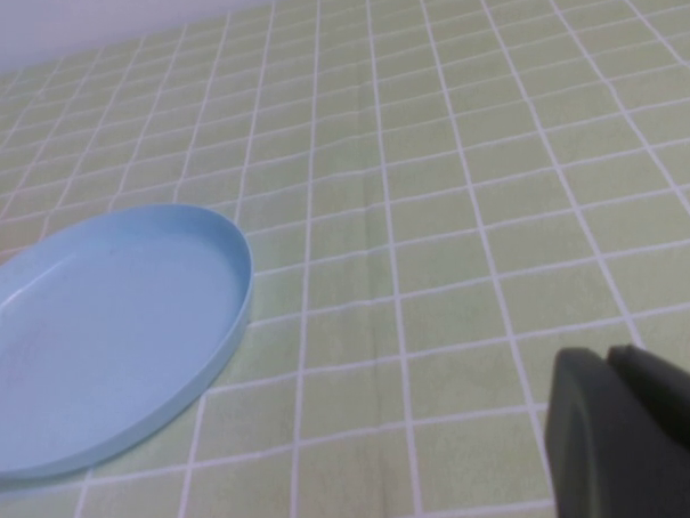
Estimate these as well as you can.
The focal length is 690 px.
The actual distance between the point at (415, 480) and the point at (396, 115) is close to 28.3 cm.
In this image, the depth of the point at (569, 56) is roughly 48.0 cm.
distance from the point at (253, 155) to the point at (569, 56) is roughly 22.8 cm
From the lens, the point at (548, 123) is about 42.6 cm away.
